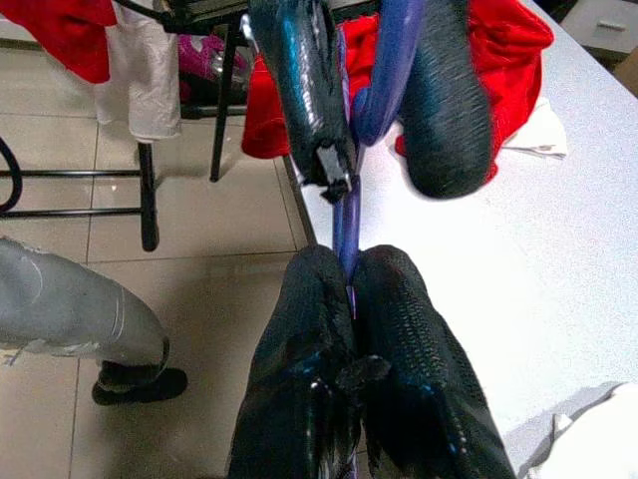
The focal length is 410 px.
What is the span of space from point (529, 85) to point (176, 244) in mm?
871

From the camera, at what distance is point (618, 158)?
1.807ft

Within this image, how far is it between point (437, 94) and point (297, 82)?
26 mm

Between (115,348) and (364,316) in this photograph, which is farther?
(115,348)

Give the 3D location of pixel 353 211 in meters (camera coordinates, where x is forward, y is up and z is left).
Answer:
(0.087, 0.005, -0.008)

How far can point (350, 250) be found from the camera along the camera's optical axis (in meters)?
0.089

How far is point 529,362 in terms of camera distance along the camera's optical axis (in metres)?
0.310

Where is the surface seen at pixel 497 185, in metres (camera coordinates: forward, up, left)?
(0.441, 0.054, -0.200)

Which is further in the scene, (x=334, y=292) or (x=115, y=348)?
(x=115, y=348)

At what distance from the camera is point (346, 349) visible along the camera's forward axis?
0.065 meters

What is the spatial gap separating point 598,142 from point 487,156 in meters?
0.622

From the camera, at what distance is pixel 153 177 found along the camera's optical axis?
1.057m

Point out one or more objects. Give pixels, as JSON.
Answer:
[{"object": "purple clothes hanger", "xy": [347, 224]}]

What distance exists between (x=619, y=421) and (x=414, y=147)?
31.8cm

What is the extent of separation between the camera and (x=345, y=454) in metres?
0.061

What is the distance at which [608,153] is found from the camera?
551 millimetres

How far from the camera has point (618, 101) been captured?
2.195 ft

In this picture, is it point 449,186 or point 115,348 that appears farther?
point 115,348
